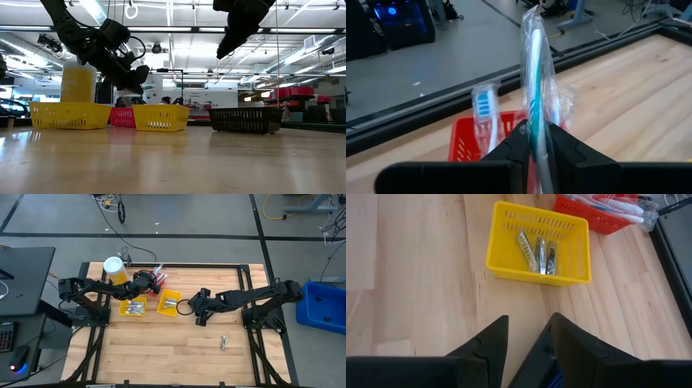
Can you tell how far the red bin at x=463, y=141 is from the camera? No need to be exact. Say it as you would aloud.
Eighteen centimetres

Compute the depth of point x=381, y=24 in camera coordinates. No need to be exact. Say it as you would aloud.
One hundred seventy-three centimetres

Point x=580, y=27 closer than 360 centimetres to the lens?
Yes

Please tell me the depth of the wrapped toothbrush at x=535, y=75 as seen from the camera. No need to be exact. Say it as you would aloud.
Eleven centimetres

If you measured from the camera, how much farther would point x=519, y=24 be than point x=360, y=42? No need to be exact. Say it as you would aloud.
Ninety centimetres

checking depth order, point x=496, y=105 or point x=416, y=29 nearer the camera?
Point x=496, y=105

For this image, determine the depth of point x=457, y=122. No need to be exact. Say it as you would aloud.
Seventeen centimetres

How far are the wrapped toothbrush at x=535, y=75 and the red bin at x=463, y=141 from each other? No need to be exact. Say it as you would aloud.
Eleven centimetres

